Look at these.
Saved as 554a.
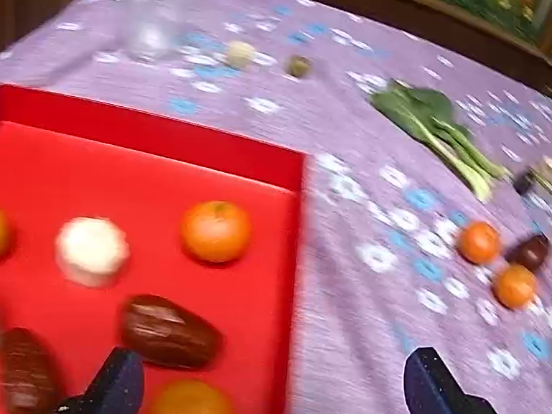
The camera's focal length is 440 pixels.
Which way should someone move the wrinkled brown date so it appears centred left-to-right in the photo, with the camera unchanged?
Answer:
right
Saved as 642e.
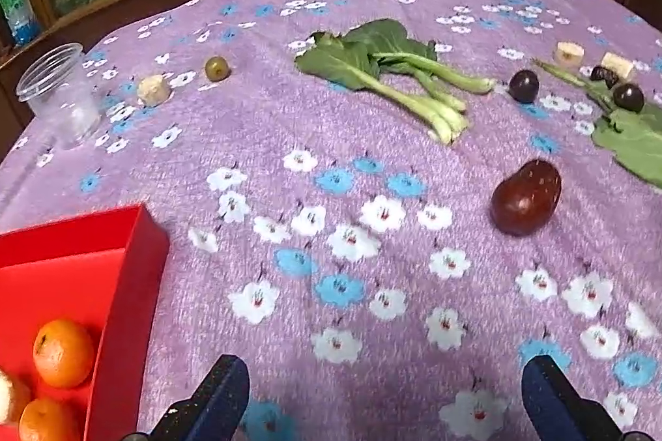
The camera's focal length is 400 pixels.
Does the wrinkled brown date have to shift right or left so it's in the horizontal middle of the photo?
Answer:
left
